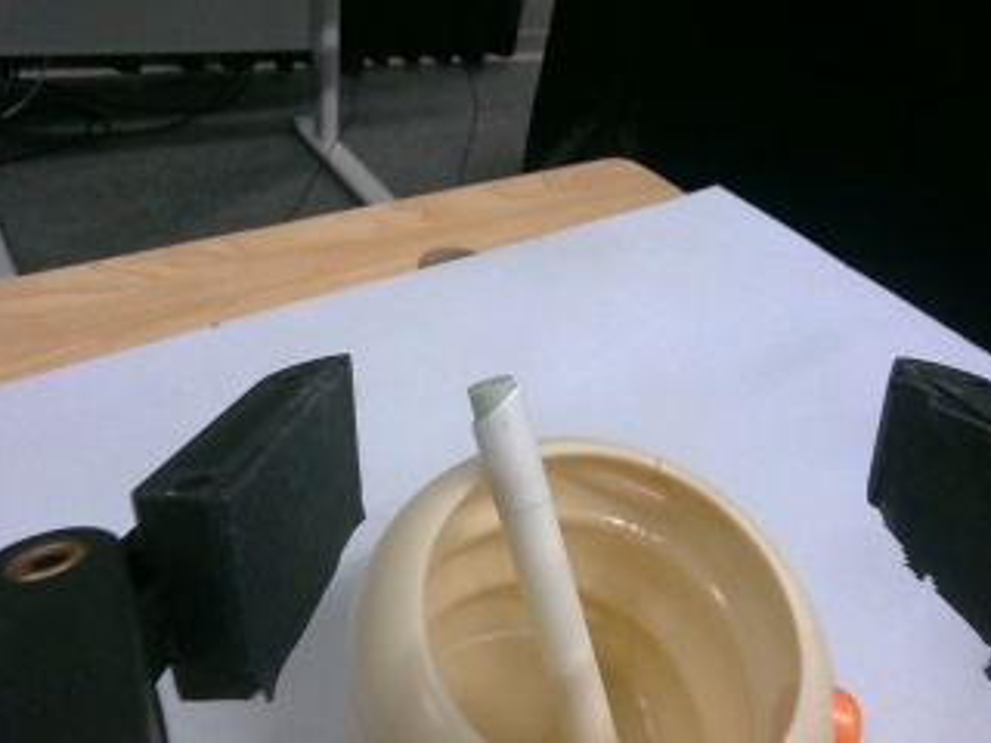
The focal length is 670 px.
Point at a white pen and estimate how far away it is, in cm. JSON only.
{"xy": [534, 534], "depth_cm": 14.5}
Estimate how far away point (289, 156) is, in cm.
176.8
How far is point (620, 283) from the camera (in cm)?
41.2
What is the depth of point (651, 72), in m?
1.389
